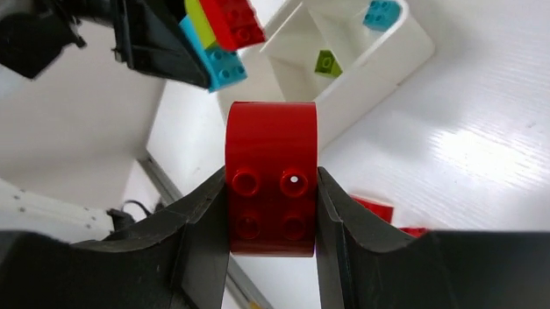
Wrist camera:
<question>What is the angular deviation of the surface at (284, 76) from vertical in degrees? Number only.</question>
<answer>1</answer>
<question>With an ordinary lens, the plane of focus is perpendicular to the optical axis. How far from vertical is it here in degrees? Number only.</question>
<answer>42</answer>
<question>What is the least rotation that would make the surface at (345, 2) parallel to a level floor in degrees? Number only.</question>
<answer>88</answer>
